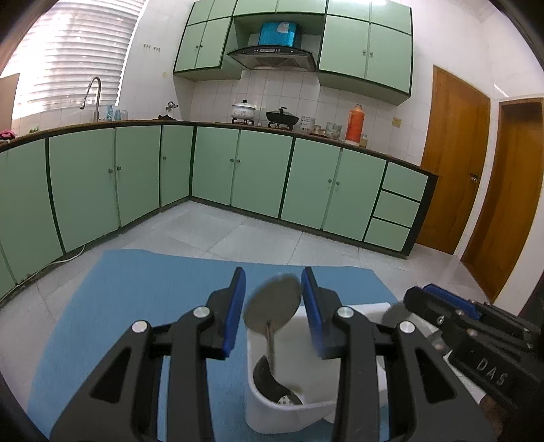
What distance separates the ladle near (273, 304) from the camera?
[A] 10 cm
[B] 19 cm
[A] 10 cm
What is the depth value of the spot at (320, 144)?
[A] 146 cm
[B] 97 cm
[C] 221 cm
[D] 64 cm
[A] 146 cm
How long would a straight line from the spot at (189, 240) to the ladle near (273, 304) be?
[A] 550 cm
[B] 274 cm
[C] 136 cm
[C] 136 cm
Am I right that the blue mat near (143, 306) is closer to the camera than the spot at (189, 240), or not?
[A] No
[B] Yes
[B] Yes
What is the depth value of the spot at (179, 127)?
[A] 264 cm
[B] 152 cm
[B] 152 cm
The spot at (342, 152) is how far from the camera?
[A] 407 cm
[B] 686 cm
[C] 242 cm
[D] 143 cm
[D] 143 cm
What distance is the spot at (204, 101) from the camera at?
[A] 213 cm
[B] 358 cm
[A] 213 cm
